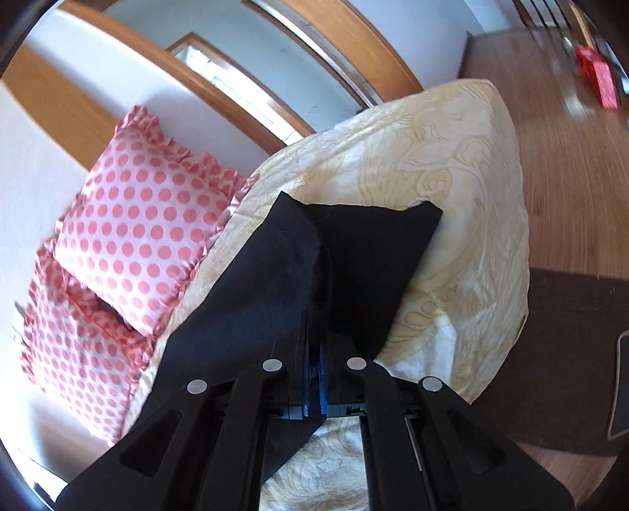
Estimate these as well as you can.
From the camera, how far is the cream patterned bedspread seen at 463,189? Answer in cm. I'd estimate 10.7 centimeters.
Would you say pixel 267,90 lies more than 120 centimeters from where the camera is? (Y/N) Y
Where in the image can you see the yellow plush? There isn't a yellow plush in this view.
